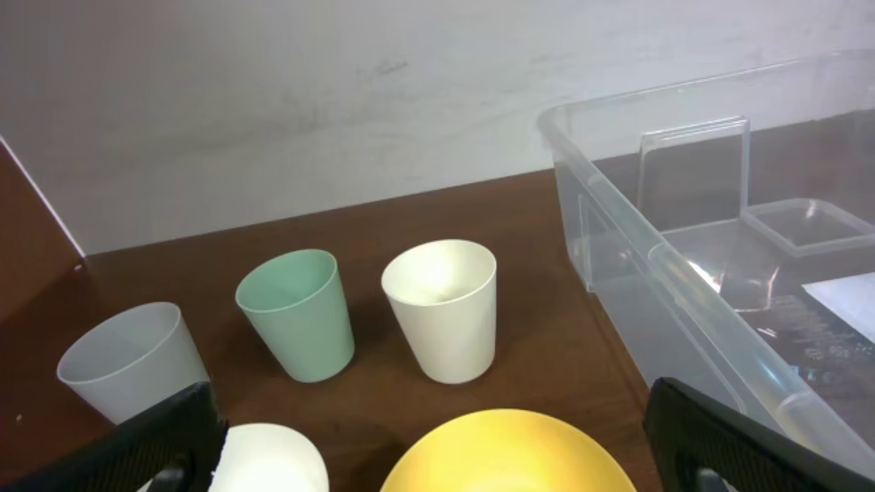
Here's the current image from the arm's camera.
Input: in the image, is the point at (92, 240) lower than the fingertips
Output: No
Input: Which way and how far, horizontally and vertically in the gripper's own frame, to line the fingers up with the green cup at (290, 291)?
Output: Left by 4.8 inches, down by 4.8 inches
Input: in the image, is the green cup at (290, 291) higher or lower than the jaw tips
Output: Higher
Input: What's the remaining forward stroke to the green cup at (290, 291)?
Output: Roughly 9.5 inches
